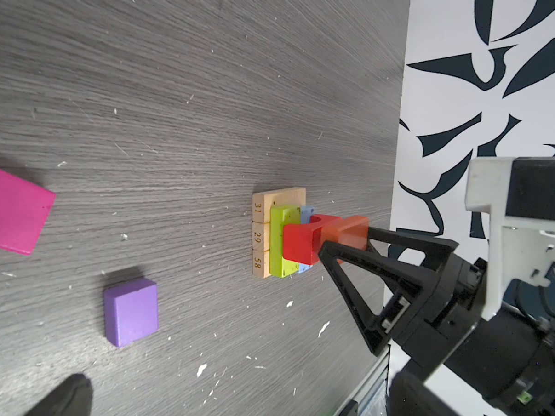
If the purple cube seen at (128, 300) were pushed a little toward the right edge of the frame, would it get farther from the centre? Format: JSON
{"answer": "no"}
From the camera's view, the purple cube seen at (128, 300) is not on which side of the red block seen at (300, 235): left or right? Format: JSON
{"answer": "right"}
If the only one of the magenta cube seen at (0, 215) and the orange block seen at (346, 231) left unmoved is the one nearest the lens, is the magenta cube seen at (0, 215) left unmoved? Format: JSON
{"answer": "yes"}
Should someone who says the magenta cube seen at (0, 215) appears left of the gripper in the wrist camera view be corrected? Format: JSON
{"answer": "no"}
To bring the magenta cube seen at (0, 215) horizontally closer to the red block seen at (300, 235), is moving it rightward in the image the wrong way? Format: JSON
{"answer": "no"}
